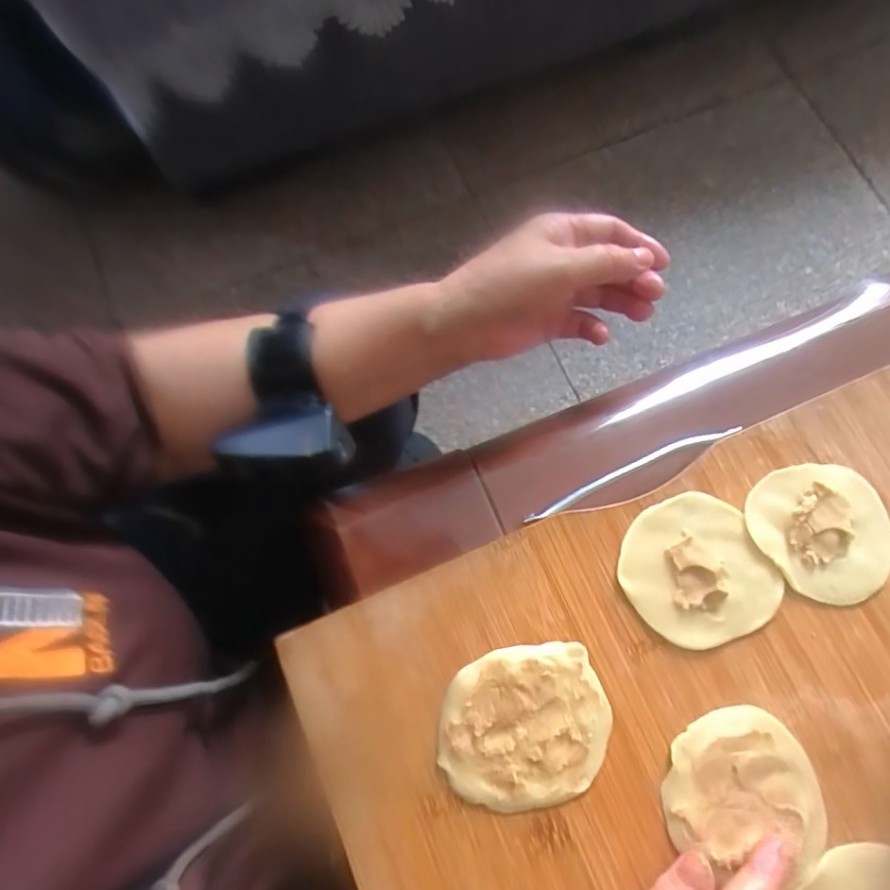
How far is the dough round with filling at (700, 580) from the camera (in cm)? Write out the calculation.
Opposite edges: (652, 505), (737, 639)
Actual span ≈ 8.6 cm
Apparent span = √((737 - 652)² + (639 - 505)²) = 159 px
Focal length ≈ 550 px
Depth = focal length × actual span / apparent span = 550 × 8.6 / 159 = 29.7 cm
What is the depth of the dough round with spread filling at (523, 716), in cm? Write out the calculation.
Opposite edges: (438, 727), (612, 727)
Actual span ≈ 8.9 cm
Apparent span = 612 - 438 = 174 px
Depth = focal length × actual span / apparent span = 550 × 8.9 / 174 = 28.1 cm
